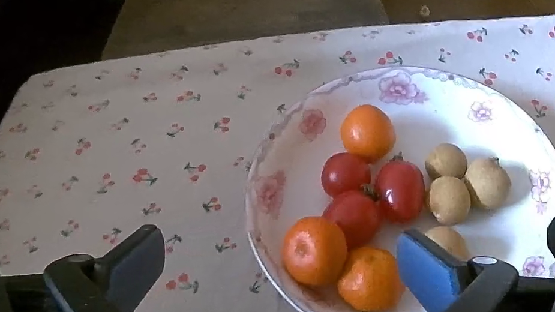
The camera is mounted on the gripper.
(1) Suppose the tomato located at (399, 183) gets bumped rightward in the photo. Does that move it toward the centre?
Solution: No.
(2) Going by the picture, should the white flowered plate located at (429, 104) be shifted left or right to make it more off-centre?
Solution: Right.
